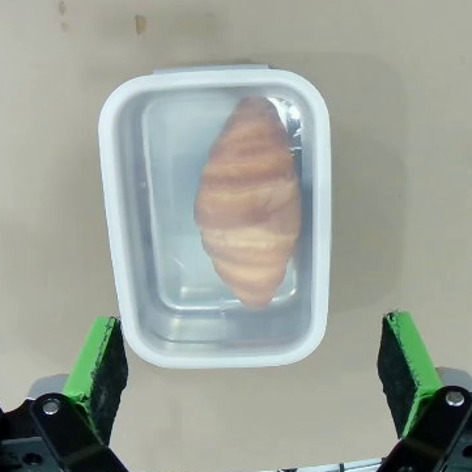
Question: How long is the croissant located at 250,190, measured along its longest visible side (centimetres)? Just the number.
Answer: 14.1

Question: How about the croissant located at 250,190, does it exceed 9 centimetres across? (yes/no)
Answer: no

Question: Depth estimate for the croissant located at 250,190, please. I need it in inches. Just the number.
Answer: 11.5

